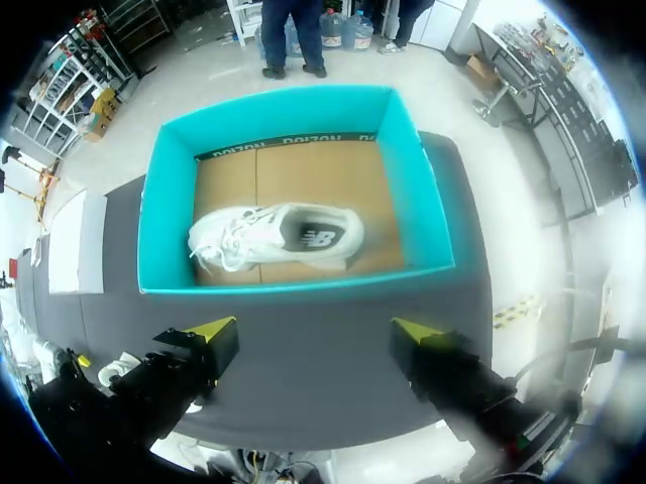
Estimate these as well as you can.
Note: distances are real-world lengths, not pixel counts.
The distance separating the spot at 402,199 and the spot at 392,186 is roughly 0.045 metres.
The actual distance between the spot at 283,93 and the spot at 300,375 is close to 0.477 metres.
The depth of the spot at 156,378 is 0.047 metres.
